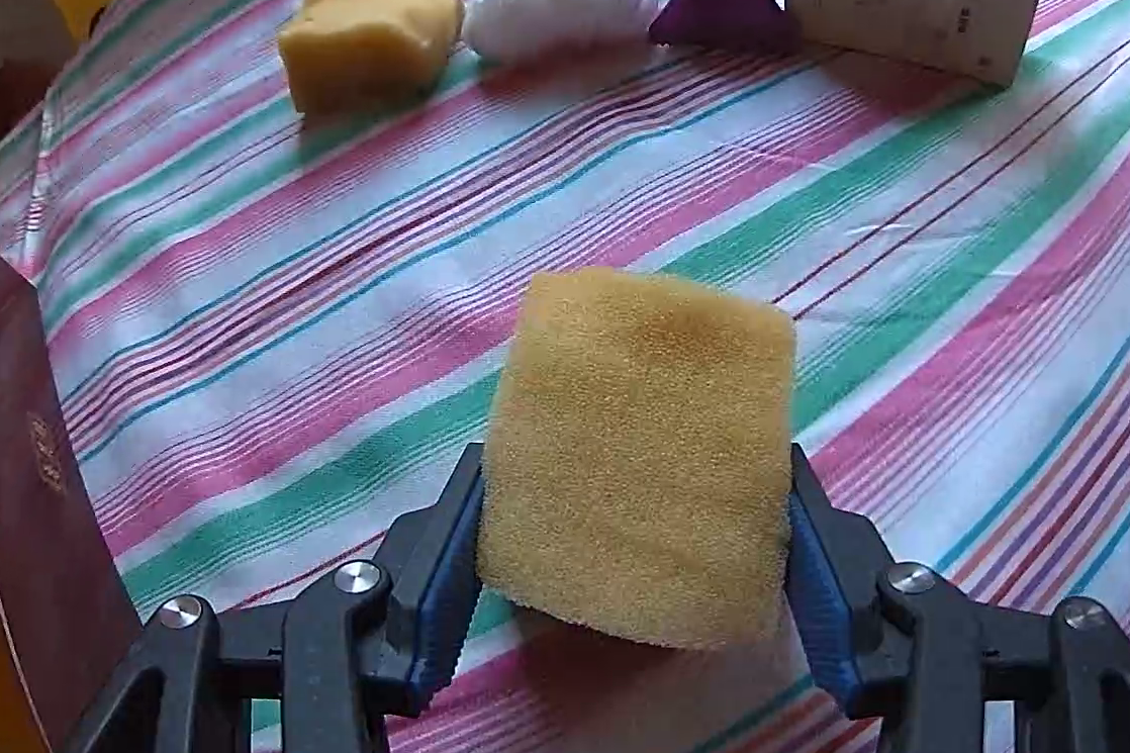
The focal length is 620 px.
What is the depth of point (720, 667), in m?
0.11
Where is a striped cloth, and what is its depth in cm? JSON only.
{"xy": [1040, 291], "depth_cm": 15.7}
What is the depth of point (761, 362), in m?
0.10
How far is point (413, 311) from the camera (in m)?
0.17
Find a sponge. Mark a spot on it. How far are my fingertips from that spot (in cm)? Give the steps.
Where the fingertips would meet: pixel (630, 454), depth ≈ 13.1 cm
Sponge: pixel (636, 455), depth ≈ 9.5 cm
Ahead = object depth − fingertip depth = 9.5 − 13.1 = -3.6 cm
Right of the fingertips ≈ 0.1 cm
Down from the fingertips ≈ -0.9 cm
Distance = √(ahead² + right² + down²) = √((-3.6)² + 0.1² + (-0.9)²) = 3.7 cm
